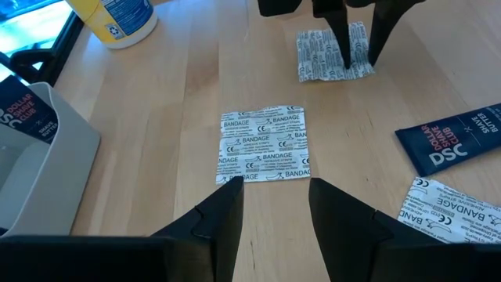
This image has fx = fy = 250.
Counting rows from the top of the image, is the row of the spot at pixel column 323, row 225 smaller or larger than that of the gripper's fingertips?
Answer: The row number is larger for the spot at pixel column 323, row 225.
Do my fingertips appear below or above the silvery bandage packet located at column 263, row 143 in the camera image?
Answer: In the camera image, the fingertips are below the silvery bandage packet located at column 263, row 143.
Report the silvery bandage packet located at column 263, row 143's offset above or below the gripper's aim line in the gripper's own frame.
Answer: It's 3.2 centimetres down.
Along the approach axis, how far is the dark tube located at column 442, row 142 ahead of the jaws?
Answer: 9.5 centimetres more.
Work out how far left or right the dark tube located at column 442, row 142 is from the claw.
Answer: Around 14.3 centimetres to the right.
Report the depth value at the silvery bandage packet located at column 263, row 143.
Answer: About 25.6 centimetres.
